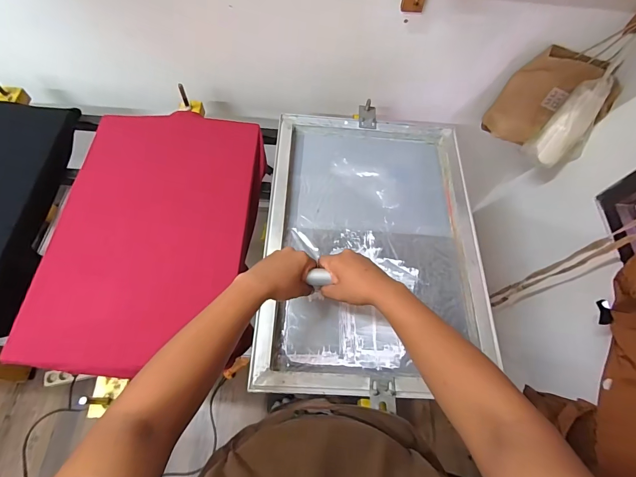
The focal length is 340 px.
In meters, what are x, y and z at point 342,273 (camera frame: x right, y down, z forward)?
(0.040, 0.057, 0.555)

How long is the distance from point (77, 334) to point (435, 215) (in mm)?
800

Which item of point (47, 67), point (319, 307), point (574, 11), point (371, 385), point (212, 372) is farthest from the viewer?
point (47, 67)

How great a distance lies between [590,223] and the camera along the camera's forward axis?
0.954 meters

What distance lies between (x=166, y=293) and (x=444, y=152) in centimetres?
75.2

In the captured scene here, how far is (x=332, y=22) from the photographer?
2.846ft

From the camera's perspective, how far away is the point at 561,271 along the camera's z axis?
1000mm

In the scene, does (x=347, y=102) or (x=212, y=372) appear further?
(x=347, y=102)

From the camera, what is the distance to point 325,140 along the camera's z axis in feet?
2.867

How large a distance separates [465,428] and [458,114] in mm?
959

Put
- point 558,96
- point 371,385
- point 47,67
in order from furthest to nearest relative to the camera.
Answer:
point 47,67, point 558,96, point 371,385

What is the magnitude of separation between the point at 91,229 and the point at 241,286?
19.18 inches

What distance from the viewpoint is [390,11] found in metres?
0.814

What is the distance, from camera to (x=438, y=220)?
80.2 centimetres

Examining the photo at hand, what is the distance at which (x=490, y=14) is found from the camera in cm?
82.2

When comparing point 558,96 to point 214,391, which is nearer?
point 558,96

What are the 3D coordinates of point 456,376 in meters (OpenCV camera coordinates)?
(0.163, 0.162, 0.401)

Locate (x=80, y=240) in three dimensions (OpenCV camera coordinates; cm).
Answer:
(-51.1, 0.5, 73.0)

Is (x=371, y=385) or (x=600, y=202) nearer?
(x=371, y=385)

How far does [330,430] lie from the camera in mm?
385

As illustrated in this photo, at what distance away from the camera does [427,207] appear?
816mm

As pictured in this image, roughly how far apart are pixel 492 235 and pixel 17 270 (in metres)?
1.523

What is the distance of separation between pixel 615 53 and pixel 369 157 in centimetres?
65.9
